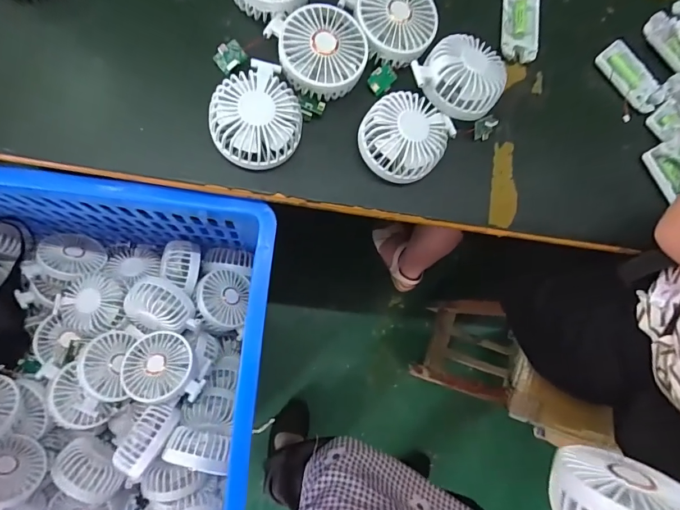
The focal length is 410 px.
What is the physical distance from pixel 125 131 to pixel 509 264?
588 millimetres

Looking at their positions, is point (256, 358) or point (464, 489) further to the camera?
point (464, 489)

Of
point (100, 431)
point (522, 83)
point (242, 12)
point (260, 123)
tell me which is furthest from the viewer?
point (100, 431)

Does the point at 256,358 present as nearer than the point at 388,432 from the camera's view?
Yes

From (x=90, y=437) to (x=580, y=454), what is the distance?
59.9cm

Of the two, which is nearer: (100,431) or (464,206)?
(464,206)

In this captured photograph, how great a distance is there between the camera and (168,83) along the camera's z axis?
17.39 inches

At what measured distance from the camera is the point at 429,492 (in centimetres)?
66.4

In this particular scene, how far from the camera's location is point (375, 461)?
66.4 cm

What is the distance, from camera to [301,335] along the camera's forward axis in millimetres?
1085

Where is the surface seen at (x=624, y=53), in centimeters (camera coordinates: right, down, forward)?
(36.0, -25.4, 51.8)

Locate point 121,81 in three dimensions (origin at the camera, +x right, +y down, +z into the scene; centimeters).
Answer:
(-22.9, -18.2, 42.9)

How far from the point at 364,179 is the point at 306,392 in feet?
2.437

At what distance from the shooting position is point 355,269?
110.2 centimetres

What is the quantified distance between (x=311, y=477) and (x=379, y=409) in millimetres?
489

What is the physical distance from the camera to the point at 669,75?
53.8 cm

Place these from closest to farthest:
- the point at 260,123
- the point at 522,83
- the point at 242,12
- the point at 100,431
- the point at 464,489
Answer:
the point at 260,123 < the point at 242,12 < the point at 522,83 < the point at 100,431 < the point at 464,489

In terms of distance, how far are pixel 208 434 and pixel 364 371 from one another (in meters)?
0.648

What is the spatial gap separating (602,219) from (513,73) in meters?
0.238

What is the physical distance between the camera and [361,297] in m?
1.103

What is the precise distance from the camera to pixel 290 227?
3.523 feet

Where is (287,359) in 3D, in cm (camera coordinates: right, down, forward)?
(-13.8, 27.4, 107.2)

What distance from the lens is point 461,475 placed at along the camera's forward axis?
3.382ft
